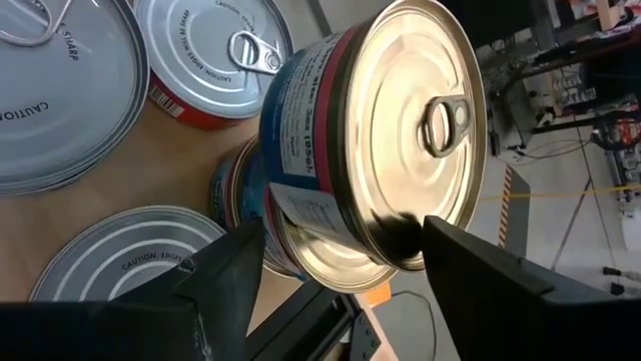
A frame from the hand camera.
What's the camera depth reading for pixel (494, 288) in centimetres? Answer: 6.9
Which is closer: pixel (102, 262), the top can at (376, 140)? Answer: top can at (376, 140)
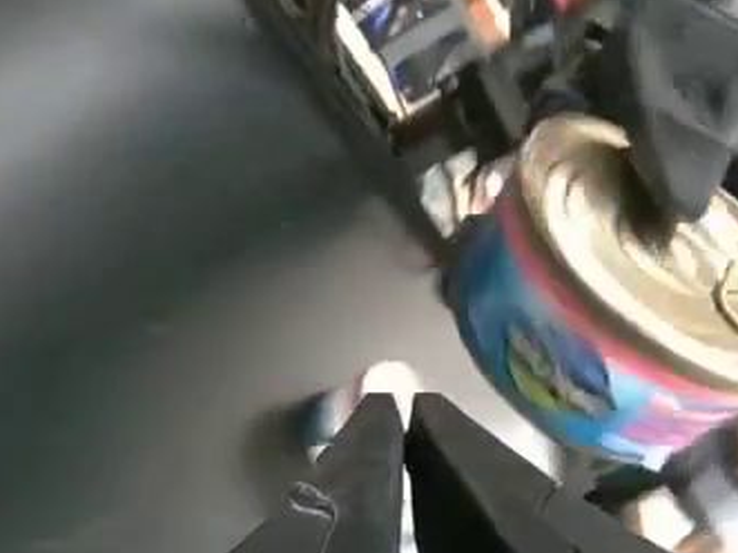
What's the camera depth reading for the lid at (603, 228) in centimetres? Answer: 17.7
Which is closer: pixel (647, 34), pixel (529, 473)? Answer: pixel (529, 473)
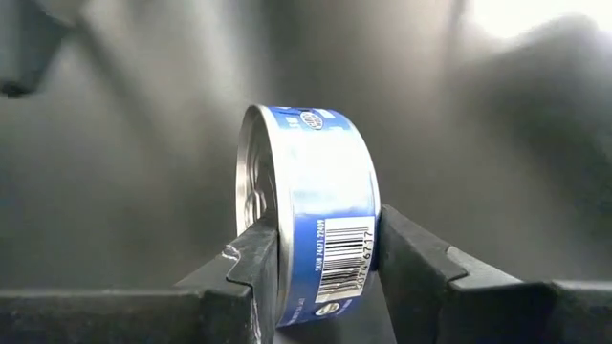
What's the camera depth reading for the can at (311, 215) in centimetres? Answer: 8.6
Which is closer: pixel (32, 228), pixel (598, 184)? Answer: pixel (598, 184)
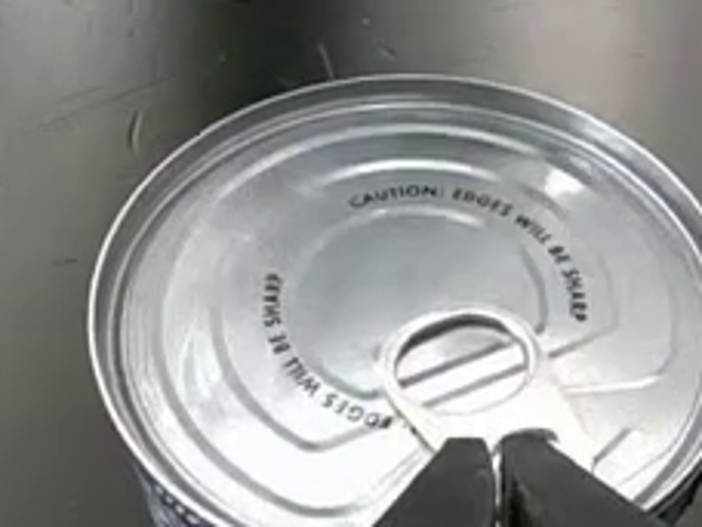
What's the camera depth reading for pixel (100, 519) in centimetres? Answer: 14.5
Which is closer: pixel (361, 26), pixel (254, 297)? Answer: pixel (254, 297)
